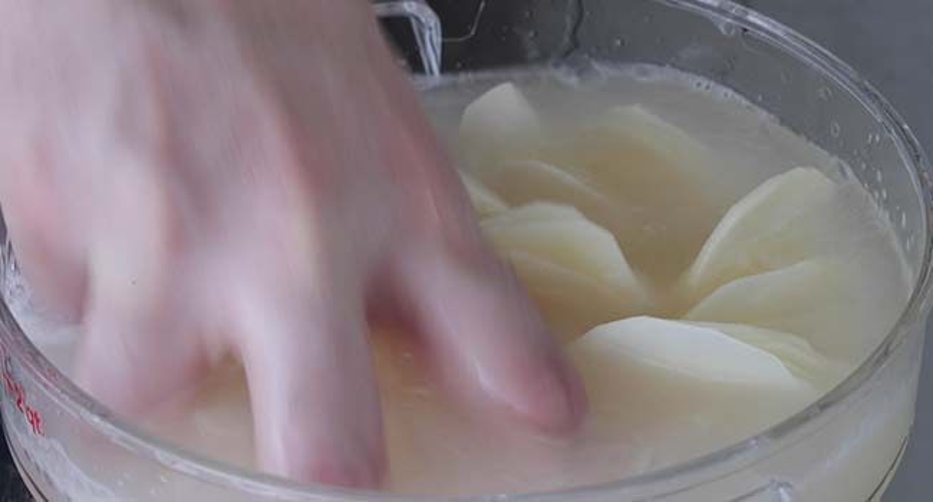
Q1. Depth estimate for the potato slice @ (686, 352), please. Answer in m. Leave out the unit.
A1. 0.396

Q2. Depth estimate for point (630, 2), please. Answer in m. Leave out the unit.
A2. 0.499

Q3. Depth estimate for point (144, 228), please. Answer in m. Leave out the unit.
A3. 0.383

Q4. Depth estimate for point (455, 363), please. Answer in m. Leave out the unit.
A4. 0.388

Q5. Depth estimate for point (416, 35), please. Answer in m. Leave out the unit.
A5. 0.510

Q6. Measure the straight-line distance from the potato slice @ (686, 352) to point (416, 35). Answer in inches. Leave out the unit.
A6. 5.7

